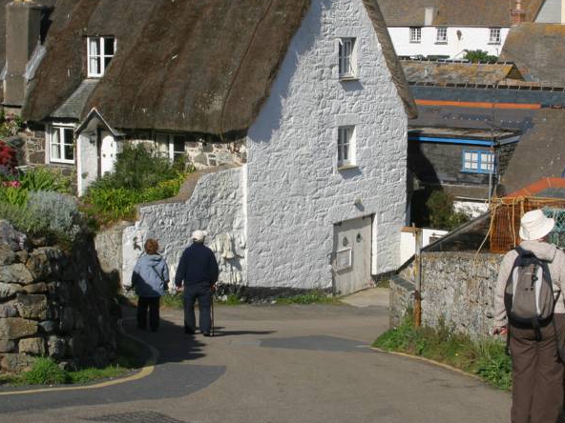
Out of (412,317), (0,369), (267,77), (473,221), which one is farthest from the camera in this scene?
(267,77)

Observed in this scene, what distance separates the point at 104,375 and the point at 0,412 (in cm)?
308

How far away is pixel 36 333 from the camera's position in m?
11.2

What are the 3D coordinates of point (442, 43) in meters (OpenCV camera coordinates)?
(9.46, -9.97, 65.04)

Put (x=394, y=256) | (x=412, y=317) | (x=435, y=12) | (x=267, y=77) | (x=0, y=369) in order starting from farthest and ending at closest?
(x=435, y=12) > (x=394, y=256) > (x=267, y=77) > (x=412, y=317) > (x=0, y=369)

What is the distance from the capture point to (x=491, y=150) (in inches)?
1225

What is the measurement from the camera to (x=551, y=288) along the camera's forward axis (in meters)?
8.08

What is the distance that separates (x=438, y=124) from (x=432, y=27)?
33141 mm

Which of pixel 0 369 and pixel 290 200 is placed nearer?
pixel 0 369

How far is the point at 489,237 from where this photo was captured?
1663 cm

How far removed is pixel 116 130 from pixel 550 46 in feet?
98.3

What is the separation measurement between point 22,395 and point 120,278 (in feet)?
38.4

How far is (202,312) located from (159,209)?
6244 millimetres

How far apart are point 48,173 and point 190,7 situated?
5703mm

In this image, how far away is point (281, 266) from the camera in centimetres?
2513

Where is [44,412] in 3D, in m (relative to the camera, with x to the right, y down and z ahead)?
(-1.85, 1.57, 8.59)

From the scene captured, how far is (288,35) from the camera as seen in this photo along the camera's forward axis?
79.5 ft

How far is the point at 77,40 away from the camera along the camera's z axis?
26548mm

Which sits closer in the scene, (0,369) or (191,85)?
(0,369)

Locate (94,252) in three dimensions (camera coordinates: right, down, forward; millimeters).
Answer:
(-2276, 503, 13367)

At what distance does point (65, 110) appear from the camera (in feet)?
85.3

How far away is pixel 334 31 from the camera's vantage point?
25964 mm
